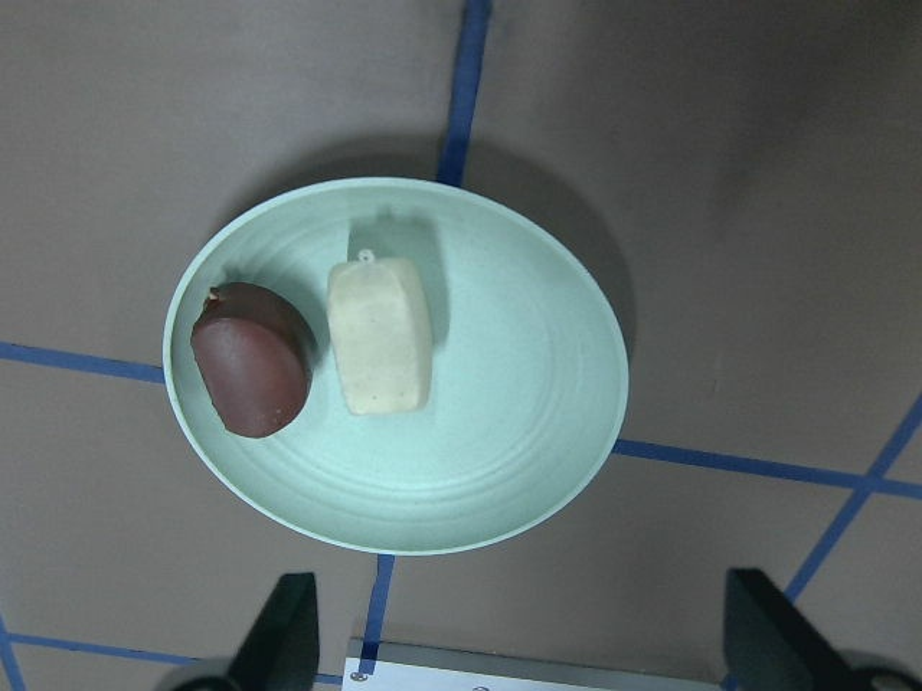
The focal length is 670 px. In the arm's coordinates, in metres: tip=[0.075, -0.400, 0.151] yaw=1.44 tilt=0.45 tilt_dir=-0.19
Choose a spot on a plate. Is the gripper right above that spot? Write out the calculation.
Plate: at (513, 432)
Going straight down, the gripper lands at: (502, 299)
Offset right in the picture ≈ 0.008 m
Offset up in the picture ≈ -0.074 m
Picture right, in the arm's axes = (cos(yaw), sin(yaw)) = (cos(1.44), sin(1.44)) = (0.130, 0.991)
Picture up, in the arm's axes = (-sin(yaw), cos(yaw)) = (-0.991, 0.130)
Move = offset right × picture right + offset up × picture up = 0.008 × (0.130, 0.991) + (-0.074) × (-0.991, 0.130) = (0.074, -0.002) m
Target = tip + move = (0.075, -0.400) + (0.074, -0.002) = (0.149, -0.402) m
Length of the move = √(0.074² + (-0.002)²) = 0.074 m
Lined up (within 0.02 m)? 0.074 ≥ 0.02, so no
